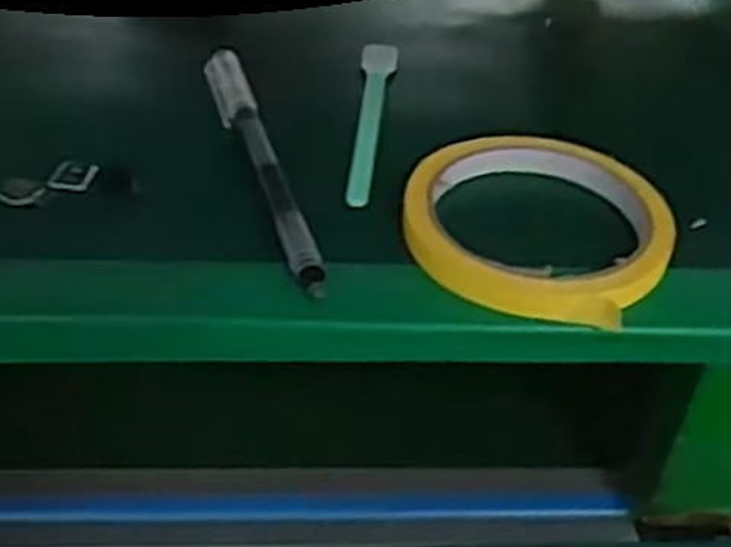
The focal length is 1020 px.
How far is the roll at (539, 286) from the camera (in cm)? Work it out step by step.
Opposite edges: (401, 198), (674, 253)
Physical span across the line of sight ≈ 9.2 cm
Span in the image = √((674 - 401)² + (253 - 198)²) = 278 px
Depth = focal length · physical span / span in the image = 1020 · 9.2 / 278 = 33.8 cm
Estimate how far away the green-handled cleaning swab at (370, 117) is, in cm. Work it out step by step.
Opposite edges: (381, 44), (362, 208)
Physical span across the line of sight ≈ 6.4 cm
Span in the image = √((381 - 362)² + (208 - 44)²) = 165 px
Depth = focal length · physical span / span in the image = 1020 · 6.4 / 165 = 39.6 cm
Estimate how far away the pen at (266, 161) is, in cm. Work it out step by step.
Opposite edges: (215, 51), (317, 297)
Physical span across the line of sight ≈ 9.3 cm
Span in the image = √((317 - 215)² + (297 - 51)²) = 266 px
Depth = focal length · physical span / span in the image = 1020 · 9.3 / 266 = 35.7 cm
